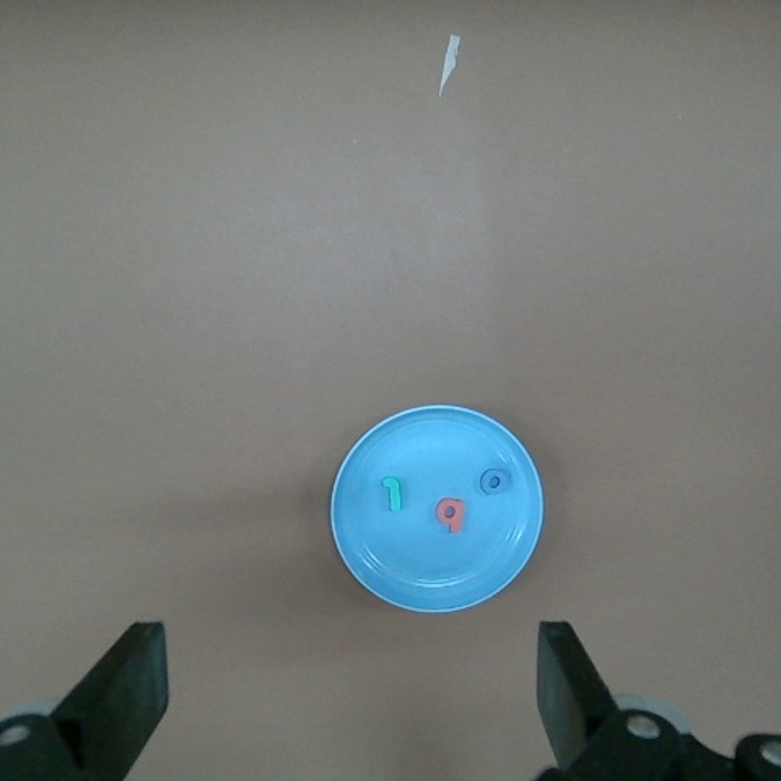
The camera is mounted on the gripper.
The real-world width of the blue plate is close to 195 millimetres.
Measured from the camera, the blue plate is 604 millimetres away.
